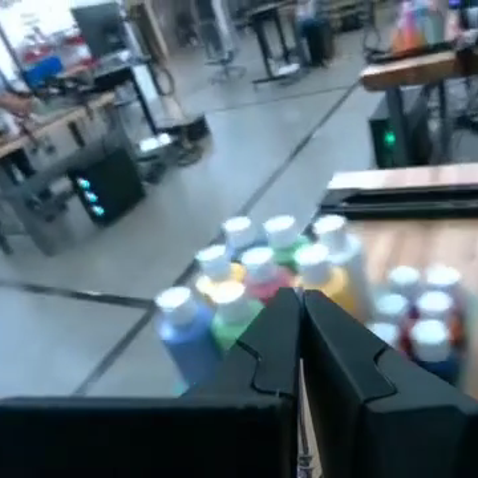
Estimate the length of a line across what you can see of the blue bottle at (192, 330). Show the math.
Actual span: about 4.3 cm
Endpoints: (165, 344), (211, 321)
Span in pixels = sqrt((211 - 165)^2 + (344 - 321)^2) = 51 px
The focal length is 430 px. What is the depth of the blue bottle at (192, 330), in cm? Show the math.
Depth = focal length * actual span / span in pixels = 430 * 4.3 / 51 = 36.3 cm
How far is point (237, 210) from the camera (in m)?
2.855
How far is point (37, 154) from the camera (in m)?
3.210
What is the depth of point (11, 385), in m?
1.973
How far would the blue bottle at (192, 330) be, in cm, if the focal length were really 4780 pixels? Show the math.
Depth = focal length * actual span / span in pixels = 4780 * 4.3 / 51 = 403.0 cm
